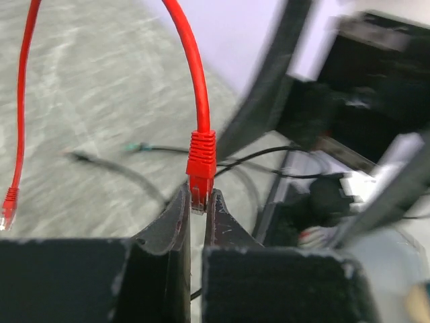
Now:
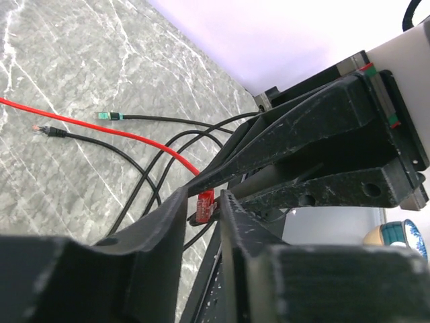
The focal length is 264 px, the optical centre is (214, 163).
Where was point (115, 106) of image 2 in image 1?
[145, 135]
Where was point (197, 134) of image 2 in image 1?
[225, 168]
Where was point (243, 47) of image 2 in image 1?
hidden
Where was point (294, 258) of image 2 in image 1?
on the gripper
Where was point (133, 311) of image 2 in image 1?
on the gripper
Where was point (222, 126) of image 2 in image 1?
[247, 161]
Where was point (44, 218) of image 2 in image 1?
hidden
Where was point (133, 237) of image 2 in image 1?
on the gripper
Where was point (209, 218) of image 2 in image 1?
moved
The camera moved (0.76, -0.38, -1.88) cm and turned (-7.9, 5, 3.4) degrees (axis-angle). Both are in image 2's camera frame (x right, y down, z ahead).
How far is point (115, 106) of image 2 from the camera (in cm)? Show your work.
Match in image 1: (145, 135)
Lens distortion: small
Without the rotation = (145, 135) rotated by (7.9, -5, -3.4) degrees = (115, 101)
Shift in y = 101 - 106 = -5 px, too small to triangulate
Depth ≈ 46.1 cm
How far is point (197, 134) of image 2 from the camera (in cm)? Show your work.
Match in image 1: (225, 168)
Lens distortion: small
Without the rotation = (225, 168) rotated by (7.9, -5, -3.4) degrees = (201, 131)
Shift in x = 201 - 197 = 4 px, too small to triangulate
Depth ≈ 54.8 cm
